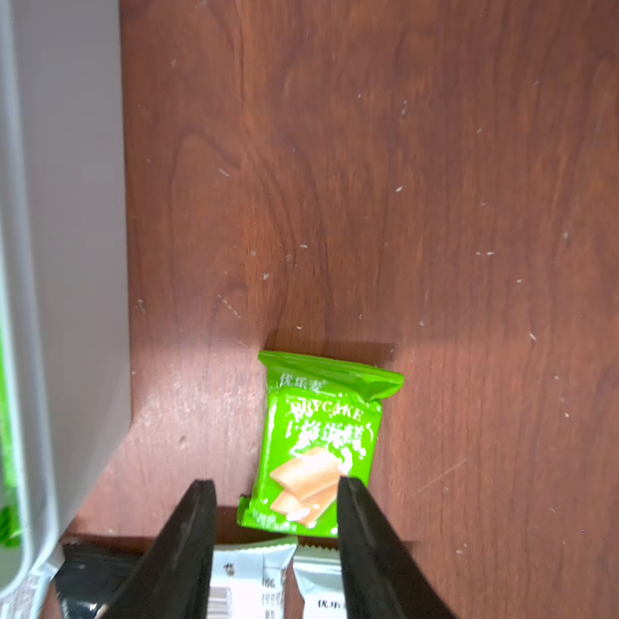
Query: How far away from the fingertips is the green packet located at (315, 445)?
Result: 3.6 centimetres.
